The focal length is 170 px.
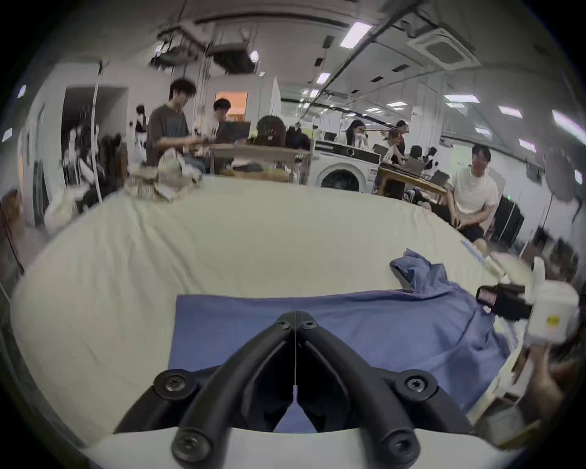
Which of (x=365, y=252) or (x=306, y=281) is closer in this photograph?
(x=306, y=281)

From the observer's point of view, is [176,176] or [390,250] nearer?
[390,250]

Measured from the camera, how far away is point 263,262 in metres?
0.345

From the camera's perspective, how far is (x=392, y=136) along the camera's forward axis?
1920mm

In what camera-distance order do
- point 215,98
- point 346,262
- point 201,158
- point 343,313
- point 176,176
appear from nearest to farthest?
point 343,313
point 346,262
point 176,176
point 201,158
point 215,98

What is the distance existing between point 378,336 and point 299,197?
62.5 cm

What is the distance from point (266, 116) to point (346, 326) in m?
1.403

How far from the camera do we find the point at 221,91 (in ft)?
13.570

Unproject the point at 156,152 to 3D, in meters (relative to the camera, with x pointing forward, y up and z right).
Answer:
(1.028, 0.672, -1.115)

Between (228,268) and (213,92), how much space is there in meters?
6.610

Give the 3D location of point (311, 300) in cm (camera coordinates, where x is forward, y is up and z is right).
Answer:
(27.3, -10.8, 3.0)

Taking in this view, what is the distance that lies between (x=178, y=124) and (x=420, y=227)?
1.935 m

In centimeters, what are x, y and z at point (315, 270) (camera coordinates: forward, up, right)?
(34.8, -7.3, 4.6)

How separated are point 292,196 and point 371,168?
0.940 metres

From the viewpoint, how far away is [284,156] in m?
1.300

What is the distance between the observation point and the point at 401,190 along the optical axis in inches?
83.19

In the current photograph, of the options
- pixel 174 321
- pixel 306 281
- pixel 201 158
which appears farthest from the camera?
pixel 201 158

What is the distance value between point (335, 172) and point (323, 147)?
232 mm

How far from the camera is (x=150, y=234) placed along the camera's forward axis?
0.342 metres

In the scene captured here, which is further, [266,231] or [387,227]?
[387,227]

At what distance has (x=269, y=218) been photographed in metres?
0.518

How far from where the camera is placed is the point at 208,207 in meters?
0.526

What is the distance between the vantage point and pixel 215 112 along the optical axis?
155.6 centimetres
